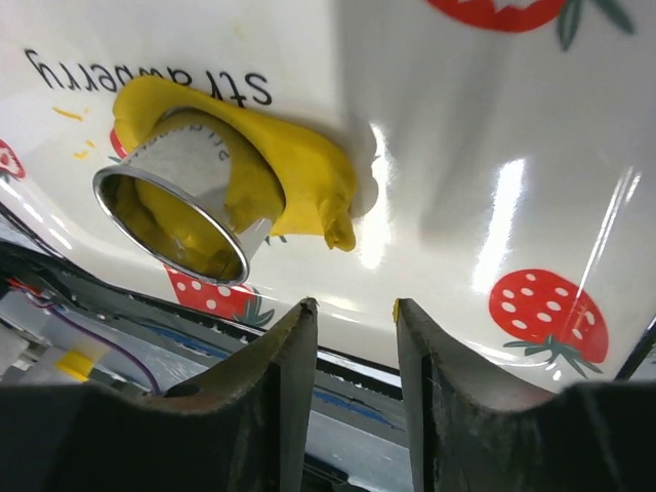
Distance of point x=70, y=77 from the lens? Use a full sentence.
Answer:
Point x=70, y=77 lies at roughly 17.6 cm from the camera.
Let me know the depth of point x=401, y=131. Use a full sentence.
Answer:
The picture puts point x=401, y=131 at a depth of 12.8 cm.
How distant is point x=101, y=291 from point x=401, y=131? Use a full sentence.
Answer:
Between point x=401, y=131 and point x=101, y=291, the distance is 37.4 cm.
Work out how far point x=339, y=396 is from the camera's viewpoint. Use a full sentence.
Answer:
Relative to the camera, point x=339, y=396 sits at a depth of 37.4 cm.
